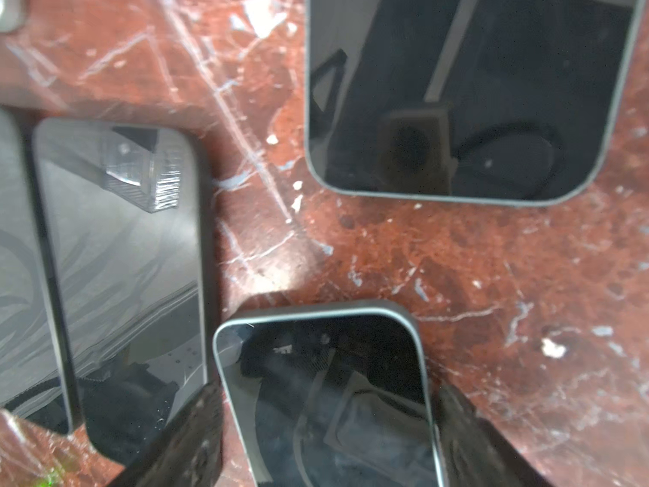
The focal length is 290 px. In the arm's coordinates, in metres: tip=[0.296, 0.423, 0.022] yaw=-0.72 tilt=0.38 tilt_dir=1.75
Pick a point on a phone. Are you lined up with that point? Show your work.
Phone: pixel (322, 369)
Where the gripper would land: (324, 390)
Offset right in the image: about -0.001 m
Offset up in the image: about 0.007 m
Image right, in the arm's axes = (cos(yaw), sin(yaw)) = (cos(-0.72), sin(-0.72)) = (0.752, -0.659)
Image up, in the arm's axes = (-sin(yaw), cos(yaw)) = (0.659, 0.752)
Move = offset right * image right + offset up * image up = -0.001 * (0.752, -0.659) + 0.007 * (0.659, 0.752) = (0.004, 0.006) m
New position = tip + move = (0.296, 0.423) + (0.004, 0.006) = (0.300, 0.429) m
Length of the move = sqrt(0.004^2 + 0.006^2) = 0.007 m
Lined up (within 0.02 m)? 0.007 < 0.02, so yes
